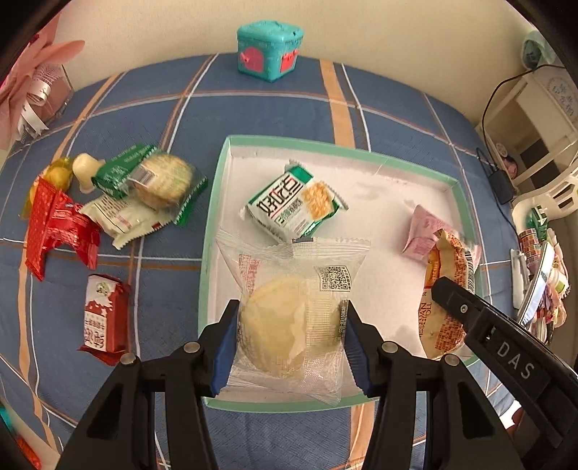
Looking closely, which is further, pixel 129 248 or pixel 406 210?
pixel 406 210

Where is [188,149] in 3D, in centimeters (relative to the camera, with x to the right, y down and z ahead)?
(-10.8, -10.7, 20.7)

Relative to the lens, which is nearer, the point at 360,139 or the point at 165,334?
the point at 165,334

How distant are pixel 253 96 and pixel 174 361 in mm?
299

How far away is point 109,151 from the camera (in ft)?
0.635

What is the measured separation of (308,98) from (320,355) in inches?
11.84

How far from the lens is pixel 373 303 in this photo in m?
0.191

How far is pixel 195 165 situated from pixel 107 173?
3.66 inches

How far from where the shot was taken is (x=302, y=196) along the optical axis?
17.9cm

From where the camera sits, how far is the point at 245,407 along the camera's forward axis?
5.18 inches

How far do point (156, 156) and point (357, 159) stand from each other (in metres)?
0.200

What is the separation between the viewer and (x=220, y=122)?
221mm

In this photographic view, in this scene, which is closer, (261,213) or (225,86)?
(261,213)

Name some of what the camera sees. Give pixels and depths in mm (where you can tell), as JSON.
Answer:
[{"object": "pink packet", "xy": [421, 232], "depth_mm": 194}, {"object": "green-wrapped cake", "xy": [159, 180], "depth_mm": 156}, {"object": "clear-wrapped round pastry", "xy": [289, 321]}, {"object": "small red carton", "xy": [105, 318], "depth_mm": 131}, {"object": "white packet", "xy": [119, 216], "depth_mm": 151}, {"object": "teal box", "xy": [269, 50]}]

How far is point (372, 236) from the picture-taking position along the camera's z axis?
0.687 ft

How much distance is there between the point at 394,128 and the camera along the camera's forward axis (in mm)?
264

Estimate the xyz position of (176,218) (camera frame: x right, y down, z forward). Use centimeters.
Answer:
(-9.2, -2.4, 16.5)

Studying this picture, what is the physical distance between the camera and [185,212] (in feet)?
0.569
